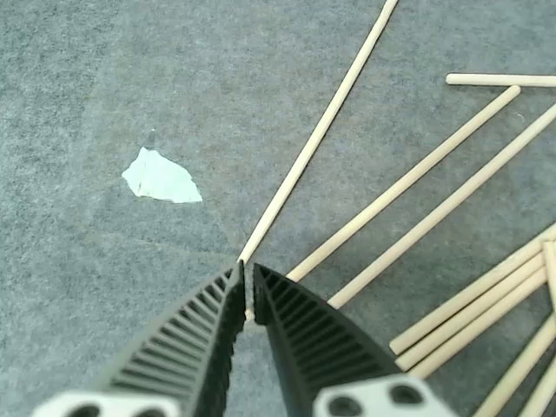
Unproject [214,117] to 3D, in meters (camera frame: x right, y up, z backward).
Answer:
(-0.028, 0.042, -0.191)

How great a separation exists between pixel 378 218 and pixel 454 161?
4.5cm

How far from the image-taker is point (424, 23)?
0.193m

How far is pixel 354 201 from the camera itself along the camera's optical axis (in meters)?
0.182

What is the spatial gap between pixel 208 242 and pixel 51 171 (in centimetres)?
8.1

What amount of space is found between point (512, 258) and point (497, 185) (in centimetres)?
3.3

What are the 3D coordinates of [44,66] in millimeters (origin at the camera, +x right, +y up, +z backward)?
(-113, 69, -198)

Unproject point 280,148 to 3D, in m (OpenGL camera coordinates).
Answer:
(0.004, 0.027, -0.188)

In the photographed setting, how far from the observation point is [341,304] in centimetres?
17.4

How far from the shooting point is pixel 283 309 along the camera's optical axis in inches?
4.20

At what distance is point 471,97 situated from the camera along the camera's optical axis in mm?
189

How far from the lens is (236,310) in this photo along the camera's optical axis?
117mm

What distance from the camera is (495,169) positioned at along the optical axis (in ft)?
0.595

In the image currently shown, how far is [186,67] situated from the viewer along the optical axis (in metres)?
0.197

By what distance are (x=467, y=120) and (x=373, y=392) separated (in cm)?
15.4

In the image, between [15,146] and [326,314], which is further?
[15,146]

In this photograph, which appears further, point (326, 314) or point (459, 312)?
point (459, 312)

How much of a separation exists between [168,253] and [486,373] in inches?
5.80

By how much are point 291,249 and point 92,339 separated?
96 mm

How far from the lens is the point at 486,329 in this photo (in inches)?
6.73

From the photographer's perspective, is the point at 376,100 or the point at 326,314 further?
the point at 376,100
